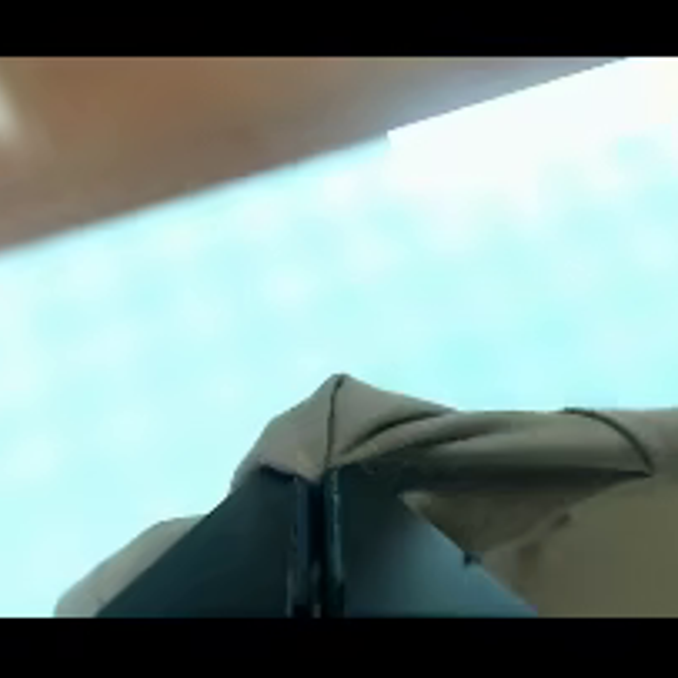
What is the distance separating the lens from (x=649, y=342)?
0.645 m

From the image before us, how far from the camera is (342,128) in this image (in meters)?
0.724

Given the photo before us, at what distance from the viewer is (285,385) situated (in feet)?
2.050

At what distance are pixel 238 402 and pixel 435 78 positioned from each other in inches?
14.03

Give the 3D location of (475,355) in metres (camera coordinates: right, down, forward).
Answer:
(0.109, 0.013, 0.640)

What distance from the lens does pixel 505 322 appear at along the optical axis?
0.651 metres

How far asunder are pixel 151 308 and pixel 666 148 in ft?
1.540

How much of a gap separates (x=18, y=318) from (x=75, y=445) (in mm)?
123

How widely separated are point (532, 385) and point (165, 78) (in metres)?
0.419

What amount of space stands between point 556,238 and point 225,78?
12.90 inches

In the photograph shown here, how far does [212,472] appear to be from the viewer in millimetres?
600

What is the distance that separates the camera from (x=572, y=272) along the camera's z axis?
66.9cm

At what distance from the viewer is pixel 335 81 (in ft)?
2.446

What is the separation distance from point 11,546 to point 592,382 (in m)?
0.455

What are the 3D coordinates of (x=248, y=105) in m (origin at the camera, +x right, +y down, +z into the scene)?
(-0.082, -0.213, 0.731)

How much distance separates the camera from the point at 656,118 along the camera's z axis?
2.388 feet

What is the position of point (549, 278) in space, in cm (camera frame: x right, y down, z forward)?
(17.4, -5.0, 66.7)

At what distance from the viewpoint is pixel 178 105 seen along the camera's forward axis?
0.725 m
